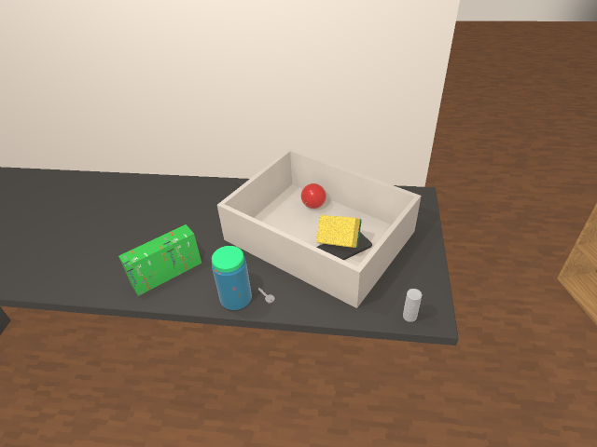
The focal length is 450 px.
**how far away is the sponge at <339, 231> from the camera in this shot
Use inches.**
43.4 inches

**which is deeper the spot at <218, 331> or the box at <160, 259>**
the spot at <218, 331>

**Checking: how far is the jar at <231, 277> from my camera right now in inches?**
37.2 inches

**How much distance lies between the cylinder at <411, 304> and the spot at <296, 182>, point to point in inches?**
21.6 inches

